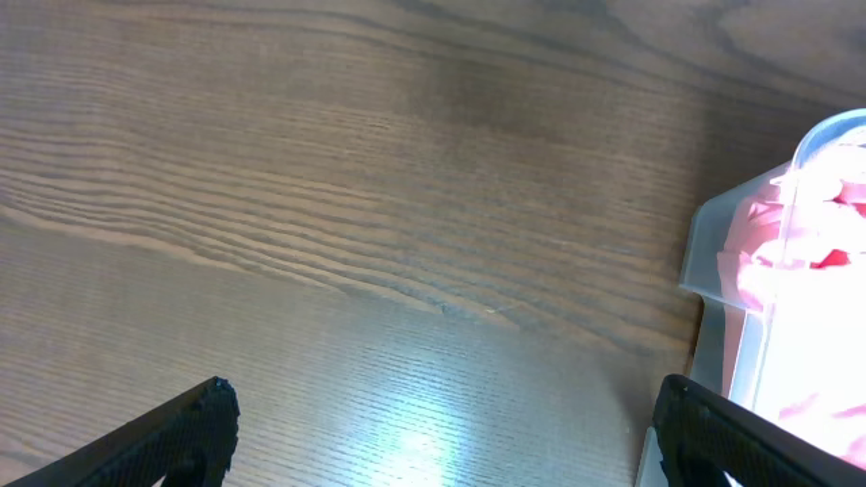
Is the pink cloth at (813, 288) on the left or right of the gripper as seen in the photo?
Answer: right
How far away does the pink cloth at (813, 288) sit from the point where this was shot?
Answer: 21.7 cm
